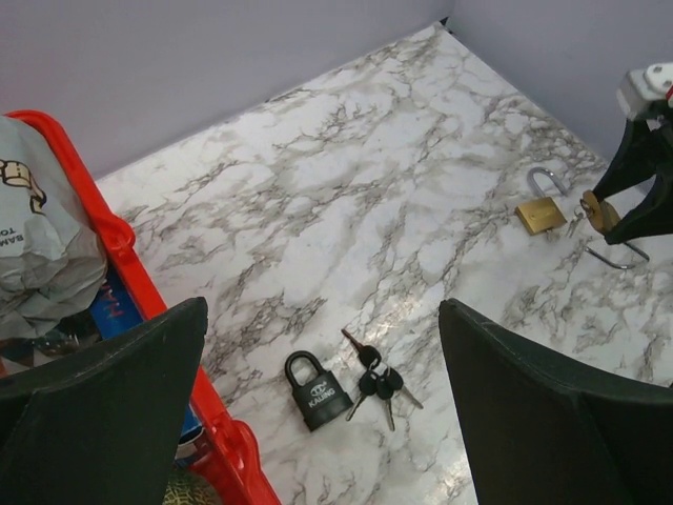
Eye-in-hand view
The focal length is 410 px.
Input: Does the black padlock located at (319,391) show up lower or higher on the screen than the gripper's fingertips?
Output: lower
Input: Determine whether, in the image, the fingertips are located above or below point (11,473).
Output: above
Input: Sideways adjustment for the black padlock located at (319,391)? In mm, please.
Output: left 16 mm
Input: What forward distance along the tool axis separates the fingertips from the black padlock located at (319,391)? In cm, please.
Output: 10.0 cm
